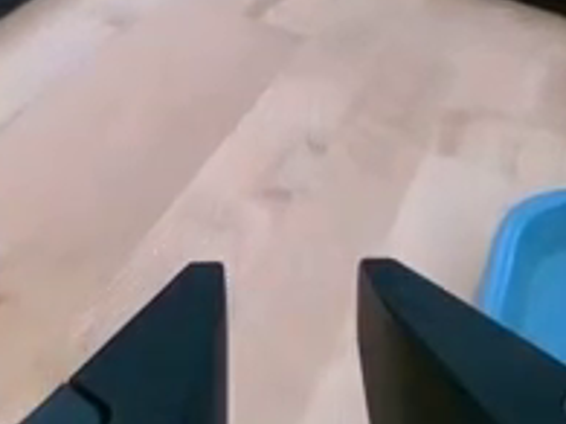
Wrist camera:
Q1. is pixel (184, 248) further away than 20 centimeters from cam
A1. Yes.

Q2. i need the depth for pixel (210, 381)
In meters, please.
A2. 0.083

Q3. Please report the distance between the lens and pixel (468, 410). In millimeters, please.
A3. 76

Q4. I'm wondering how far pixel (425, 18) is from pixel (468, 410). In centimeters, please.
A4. 59.0

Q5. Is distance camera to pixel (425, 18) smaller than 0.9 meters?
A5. Yes.

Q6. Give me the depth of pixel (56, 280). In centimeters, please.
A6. 38.7

